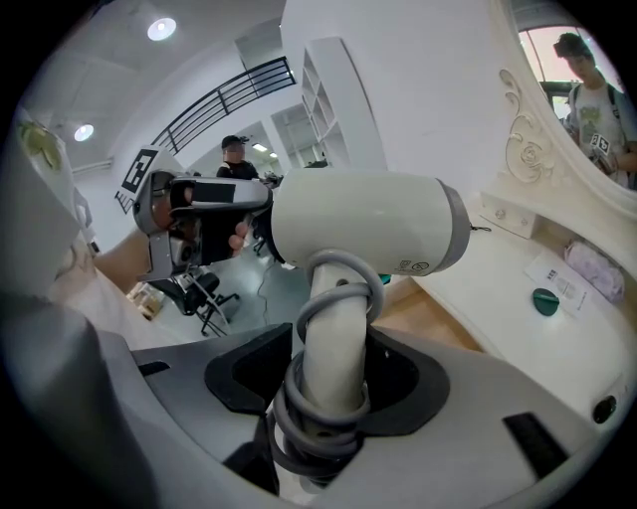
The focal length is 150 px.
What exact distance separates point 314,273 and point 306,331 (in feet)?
0.115

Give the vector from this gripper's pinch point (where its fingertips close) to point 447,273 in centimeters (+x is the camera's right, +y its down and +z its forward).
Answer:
(24.7, -1.3, 13.4)

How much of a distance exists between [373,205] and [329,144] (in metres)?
1.773

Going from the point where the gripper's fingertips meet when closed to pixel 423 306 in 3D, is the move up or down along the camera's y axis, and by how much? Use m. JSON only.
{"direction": "down", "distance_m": 0.086}

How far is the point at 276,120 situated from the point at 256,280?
133.27 inches

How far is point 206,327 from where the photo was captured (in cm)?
142.7

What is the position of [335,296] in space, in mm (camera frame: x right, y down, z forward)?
(7, 23, 77)

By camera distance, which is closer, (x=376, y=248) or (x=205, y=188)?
(x=376, y=248)

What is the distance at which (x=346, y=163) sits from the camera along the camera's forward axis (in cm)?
152.6

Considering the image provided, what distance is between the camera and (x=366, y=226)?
0.268ft

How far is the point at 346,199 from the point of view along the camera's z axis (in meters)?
0.082

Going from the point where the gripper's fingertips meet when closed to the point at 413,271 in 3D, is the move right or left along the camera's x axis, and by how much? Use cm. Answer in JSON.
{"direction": "right", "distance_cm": 6.9}

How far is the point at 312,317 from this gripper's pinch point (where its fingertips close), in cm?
3.2

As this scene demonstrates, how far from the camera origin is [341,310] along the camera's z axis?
0.076 meters

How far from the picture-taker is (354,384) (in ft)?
0.212

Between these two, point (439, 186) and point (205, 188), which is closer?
point (439, 186)

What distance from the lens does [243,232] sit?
16.5 centimetres

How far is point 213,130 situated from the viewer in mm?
2248

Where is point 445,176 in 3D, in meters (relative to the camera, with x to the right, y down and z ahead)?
(0.545, -0.342, 0.517)

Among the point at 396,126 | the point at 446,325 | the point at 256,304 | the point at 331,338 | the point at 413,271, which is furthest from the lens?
the point at 256,304

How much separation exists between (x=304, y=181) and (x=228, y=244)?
0.447 ft

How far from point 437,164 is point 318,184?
2.546 feet

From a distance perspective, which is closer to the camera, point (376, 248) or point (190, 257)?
point (376, 248)

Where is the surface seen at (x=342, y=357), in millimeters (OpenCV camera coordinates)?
(10, 53, 67)

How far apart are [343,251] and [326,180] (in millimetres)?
44

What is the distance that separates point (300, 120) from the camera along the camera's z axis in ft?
9.057

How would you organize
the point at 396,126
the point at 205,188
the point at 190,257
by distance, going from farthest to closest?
1. the point at 396,126
2. the point at 190,257
3. the point at 205,188
